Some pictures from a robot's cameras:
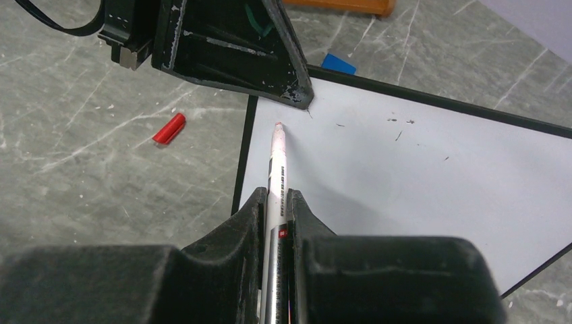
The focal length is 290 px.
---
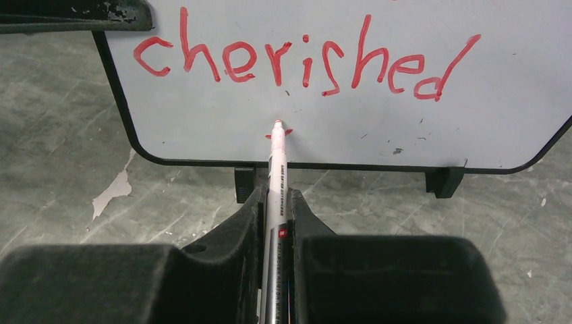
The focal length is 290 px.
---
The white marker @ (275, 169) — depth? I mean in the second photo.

That's 15.1 centimetres.

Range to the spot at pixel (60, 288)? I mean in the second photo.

About 3.3 centimetres.

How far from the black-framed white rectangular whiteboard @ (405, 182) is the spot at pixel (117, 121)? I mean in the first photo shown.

Just about 30.4 centimetres.

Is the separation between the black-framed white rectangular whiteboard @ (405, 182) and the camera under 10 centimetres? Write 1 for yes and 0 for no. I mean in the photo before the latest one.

0

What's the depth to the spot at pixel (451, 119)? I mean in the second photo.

Maybe 18.2 centimetres.

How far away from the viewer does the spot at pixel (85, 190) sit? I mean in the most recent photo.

Close to 21.3 centimetres.

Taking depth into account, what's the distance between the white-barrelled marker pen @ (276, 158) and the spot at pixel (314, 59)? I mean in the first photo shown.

Around 27.9 centimetres.

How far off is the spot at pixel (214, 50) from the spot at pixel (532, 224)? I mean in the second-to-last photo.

About 27.6 centimetres.

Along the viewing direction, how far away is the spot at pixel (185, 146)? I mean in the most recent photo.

The camera is 19.2 centimetres from the spot at pixel (185, 146).

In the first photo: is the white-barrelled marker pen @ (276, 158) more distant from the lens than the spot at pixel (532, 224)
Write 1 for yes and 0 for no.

0

